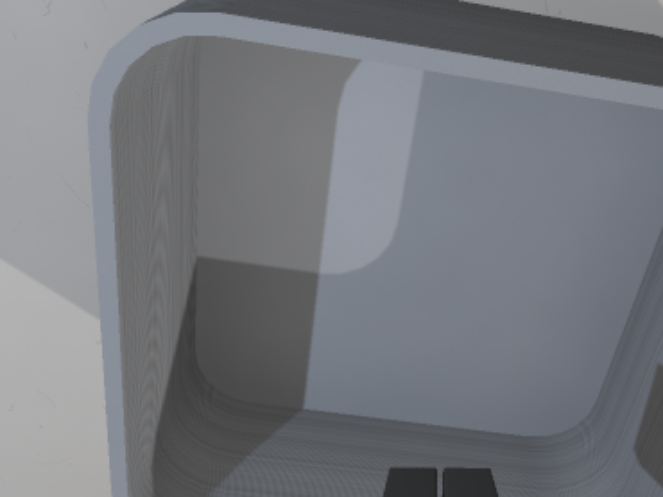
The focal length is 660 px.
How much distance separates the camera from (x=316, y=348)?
0.245 m

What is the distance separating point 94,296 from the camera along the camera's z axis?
24.8 centimetres

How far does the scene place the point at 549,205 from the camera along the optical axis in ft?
0.678

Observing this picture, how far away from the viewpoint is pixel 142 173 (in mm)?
165

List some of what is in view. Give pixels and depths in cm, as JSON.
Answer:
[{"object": "bin", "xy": [429, 270], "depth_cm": 22.4}]

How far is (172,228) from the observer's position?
0.650 ft

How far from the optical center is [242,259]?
0.230 metres
